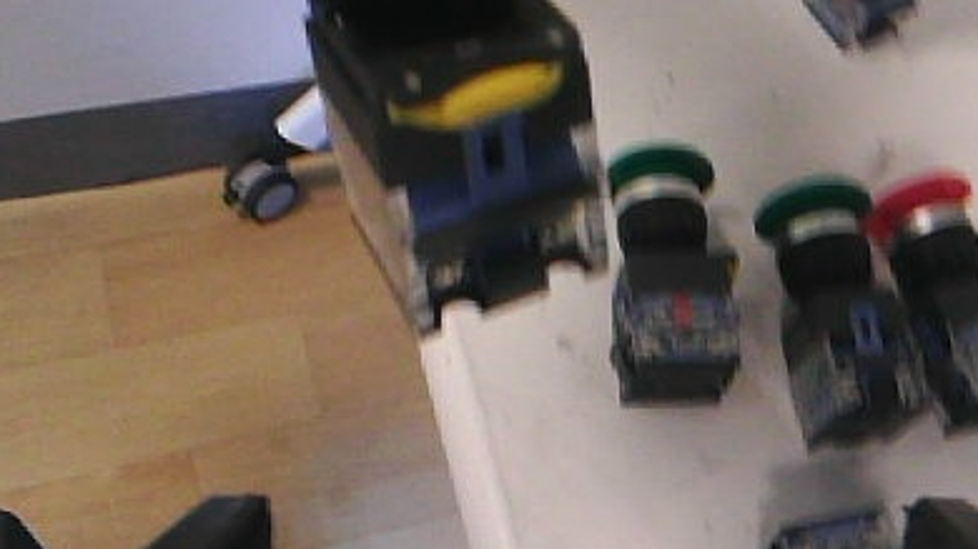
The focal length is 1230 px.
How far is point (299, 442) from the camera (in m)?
1.186
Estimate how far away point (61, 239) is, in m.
1.259
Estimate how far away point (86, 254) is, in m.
1.256
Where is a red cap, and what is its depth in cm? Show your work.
Location: (946, 186)
Edge pixels: (868, 228), (962, 175)
Span in the image = √((962 - 868)² + (228 - 175)²) = 108 px
True span ≈ 3.7 cm
Distance from the camera = focal length · true span / span in the image = 1230 · 3.7 / 108 = 42.1 cm
